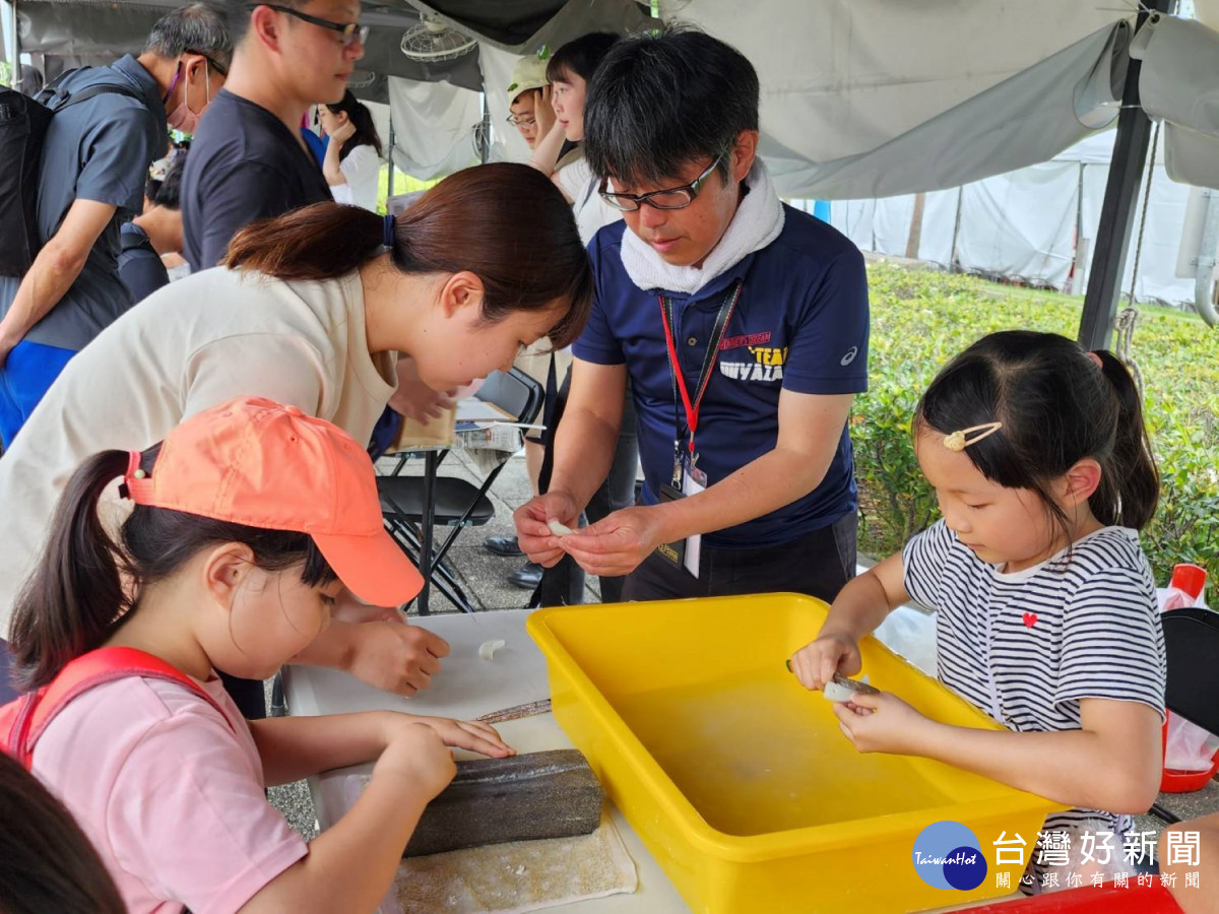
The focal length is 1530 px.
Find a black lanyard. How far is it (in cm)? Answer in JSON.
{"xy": [703, 372], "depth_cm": 200.8}
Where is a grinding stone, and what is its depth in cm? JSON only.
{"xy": [512, 803], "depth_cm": 145.3}
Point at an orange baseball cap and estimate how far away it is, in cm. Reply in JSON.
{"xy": [281, 487], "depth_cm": 141.5}
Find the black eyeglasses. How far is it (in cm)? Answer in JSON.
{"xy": [658, 195], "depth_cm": 186.4}
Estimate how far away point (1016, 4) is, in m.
2.683
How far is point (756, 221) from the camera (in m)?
1.938
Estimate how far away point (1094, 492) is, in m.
1.695
